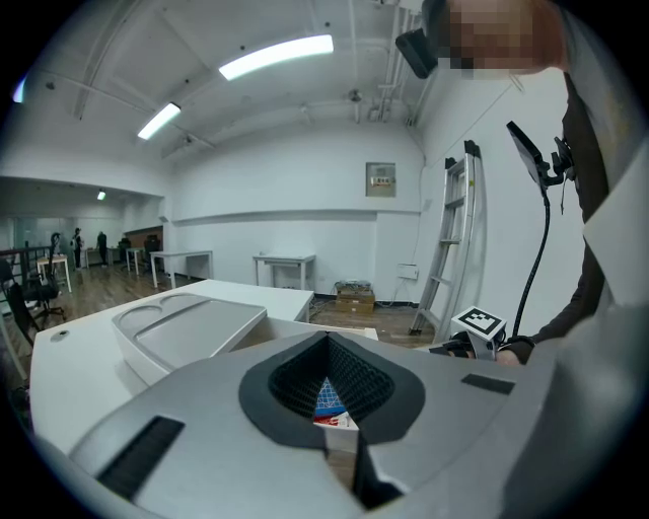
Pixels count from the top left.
How far into the scene is the ladder at (451, 233), counting from the camera in centimeters?
127

Calculate the distance from the point at (226, 151) to the ladder at (451, 233). Answer in centimeters.
396

How far away from the viewer does the point at (256, 164) sit in centimeters?
236

So which is further, the point at (405, 296) or the point at (305, 307)?
point at (405, 296)

closer one? the point at (364, 181) / the point at (242, 320)
point at (242, 320)

the depth at the point at (350, 199) in centimeters?
220

From the point at (364, 181), how far is the point at (405, 296) in centimeters?
188

What's the 3D distance the point at (305, 307) to the point at (350, 199) in centimeters?
204

